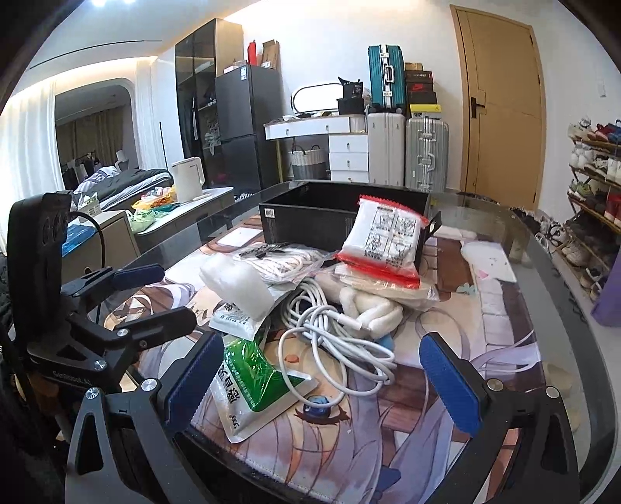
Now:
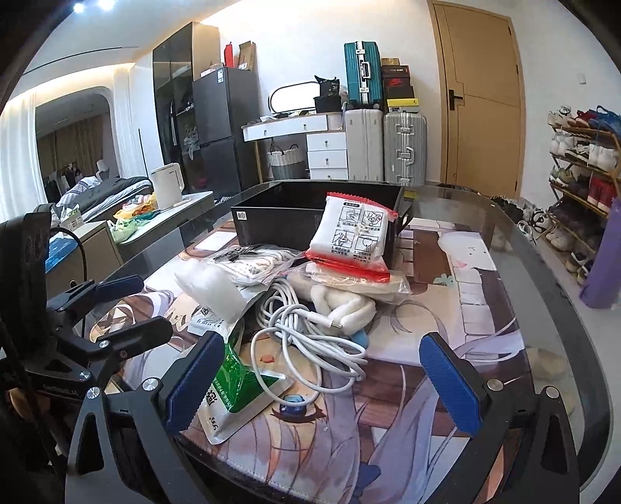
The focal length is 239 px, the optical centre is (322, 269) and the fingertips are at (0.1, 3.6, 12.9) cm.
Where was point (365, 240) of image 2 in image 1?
[398, 246]
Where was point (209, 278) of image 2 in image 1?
[239, 273]
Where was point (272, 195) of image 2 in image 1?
[297, 194]
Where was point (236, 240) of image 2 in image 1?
[261, 237]
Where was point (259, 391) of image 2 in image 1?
[284, 391]
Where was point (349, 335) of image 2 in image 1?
[376, 339]
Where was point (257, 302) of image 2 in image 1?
[284, 301]
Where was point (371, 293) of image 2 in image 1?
[400, 298]
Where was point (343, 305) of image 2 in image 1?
[372, 309]
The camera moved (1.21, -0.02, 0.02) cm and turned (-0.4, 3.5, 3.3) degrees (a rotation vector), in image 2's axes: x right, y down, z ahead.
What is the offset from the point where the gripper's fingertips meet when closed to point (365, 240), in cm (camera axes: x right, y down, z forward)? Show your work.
Same point in image 1: (398, 246)
Lens distortion: too large to triangulate
Depth: about 16.0 cm
Right of the camera = (x - centre x) * depth / focal length = (365 - 322) * 16.0 / 239 = 2.9 cm
Down from the camera = (y - centre y) * depth / focal length = (240 - 269) * 16.0 / 239 = -1.9 cm
Offset = (right, down, depth) - fingertips = (2.9, -1.9, 16.0) - (0.1, 3.6, 12.9) = (2.8, -5.5, 3.1) cm
Would closing now pinch that exact spot? no
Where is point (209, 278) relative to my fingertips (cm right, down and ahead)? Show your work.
Same point in image 1: (239, 273)
Lens distortion: too large to triangulate
Depth: about 15.9 cm
Right of the camera: about -8.1 cm
Down from the camera: about 0.7 cm
Offset = (right, down, depth) - fingertips = (-8.1, 0.7, 15.9) - (0.1, 3.6, 12.9) = (-8.2, -2.9, 3.0) cm
Would closing now pinch that exact spot? no
